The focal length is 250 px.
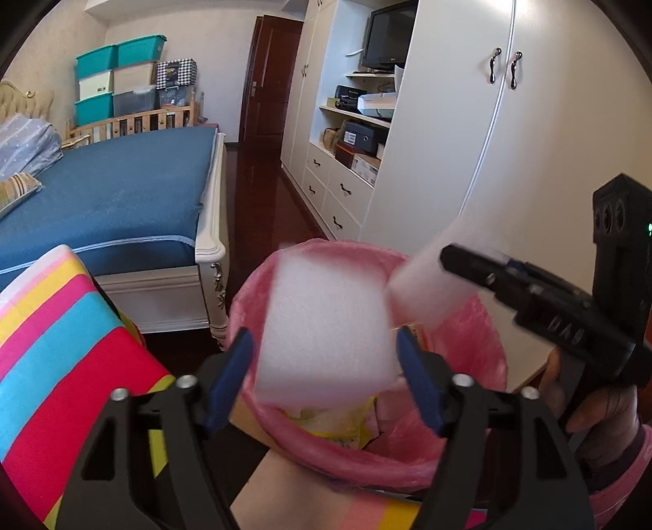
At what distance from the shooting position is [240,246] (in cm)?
149.5

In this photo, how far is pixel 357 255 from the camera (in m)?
0.271

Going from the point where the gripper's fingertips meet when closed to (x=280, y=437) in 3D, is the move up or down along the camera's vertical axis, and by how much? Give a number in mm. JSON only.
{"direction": "down", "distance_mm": 52}

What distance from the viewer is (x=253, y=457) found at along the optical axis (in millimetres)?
112

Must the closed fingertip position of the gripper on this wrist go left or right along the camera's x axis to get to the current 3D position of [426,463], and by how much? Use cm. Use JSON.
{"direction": "right", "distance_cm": 5.5}

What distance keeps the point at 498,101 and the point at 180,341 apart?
1.306m

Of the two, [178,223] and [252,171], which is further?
[252,171]

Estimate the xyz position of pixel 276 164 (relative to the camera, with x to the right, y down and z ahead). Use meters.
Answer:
(-0.617, -1.295, 2.903)

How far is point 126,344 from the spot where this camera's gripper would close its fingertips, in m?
0.156

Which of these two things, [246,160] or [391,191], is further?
[246,160]

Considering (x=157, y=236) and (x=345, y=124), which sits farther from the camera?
(x=345, y=124)

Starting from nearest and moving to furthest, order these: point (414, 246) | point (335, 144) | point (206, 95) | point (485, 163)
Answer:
point (485, 163), point (414, 246), point (335, 144), point (206, 95)

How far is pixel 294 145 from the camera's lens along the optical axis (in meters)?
2.120

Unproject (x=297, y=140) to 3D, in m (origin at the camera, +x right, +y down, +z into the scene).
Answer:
(-0.252, -1.136, 2.025)

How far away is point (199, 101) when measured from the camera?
264.8cm

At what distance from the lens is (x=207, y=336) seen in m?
0.866

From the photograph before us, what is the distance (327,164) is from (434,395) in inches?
62.67

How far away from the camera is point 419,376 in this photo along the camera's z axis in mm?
84

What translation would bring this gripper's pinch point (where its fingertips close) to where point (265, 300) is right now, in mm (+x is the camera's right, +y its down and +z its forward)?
(-49, -8, 71)

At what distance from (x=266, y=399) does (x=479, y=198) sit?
27.42 inches

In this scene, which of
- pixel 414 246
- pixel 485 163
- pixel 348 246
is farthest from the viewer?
pixel 414 246

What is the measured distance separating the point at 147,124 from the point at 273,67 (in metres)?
1.808

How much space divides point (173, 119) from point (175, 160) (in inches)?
78.38

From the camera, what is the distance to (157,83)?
5.561 ft

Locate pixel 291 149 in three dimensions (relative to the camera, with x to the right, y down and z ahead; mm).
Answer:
(-336, -1148, 2217)

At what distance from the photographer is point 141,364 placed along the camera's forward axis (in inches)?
5.33

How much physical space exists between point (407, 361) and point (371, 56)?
1.897 meters
